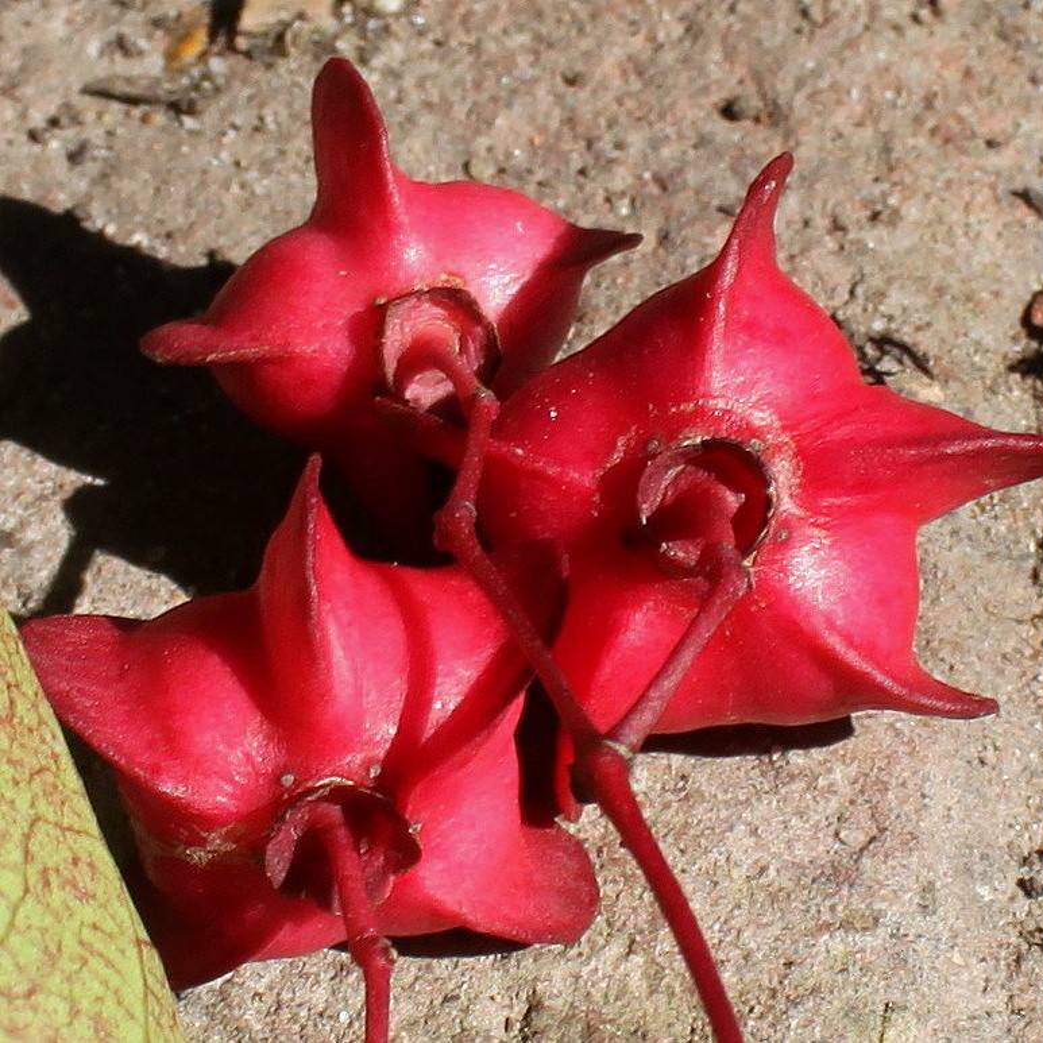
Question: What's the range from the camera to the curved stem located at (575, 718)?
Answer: 129 mm

